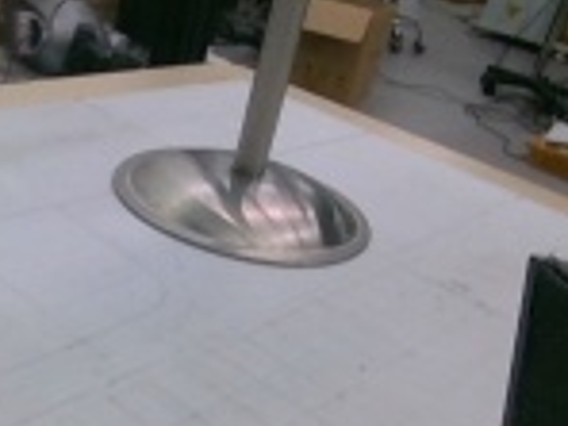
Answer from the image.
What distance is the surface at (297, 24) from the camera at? roughly 0.442 m
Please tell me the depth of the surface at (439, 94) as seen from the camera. roughly 3.713 m
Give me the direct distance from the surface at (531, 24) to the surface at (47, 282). roughly 4.457 m
